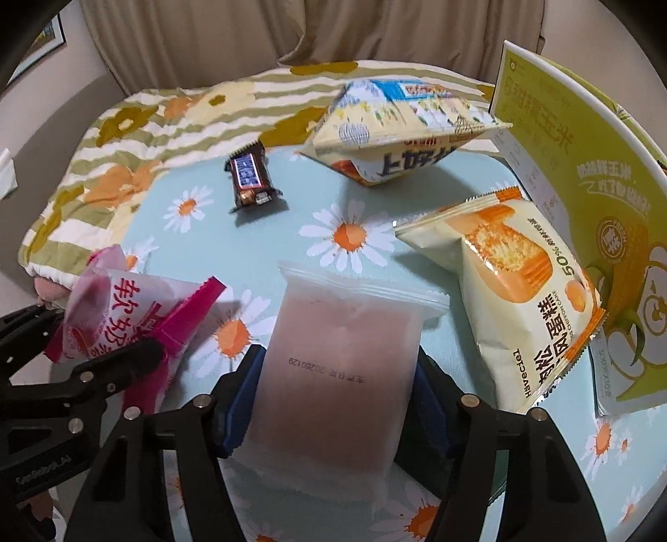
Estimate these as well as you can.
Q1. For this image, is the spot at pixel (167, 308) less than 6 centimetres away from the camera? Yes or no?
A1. no

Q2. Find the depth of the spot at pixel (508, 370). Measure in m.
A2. 0.087 metres

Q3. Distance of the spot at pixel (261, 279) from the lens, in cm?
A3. 16.3 centimetres

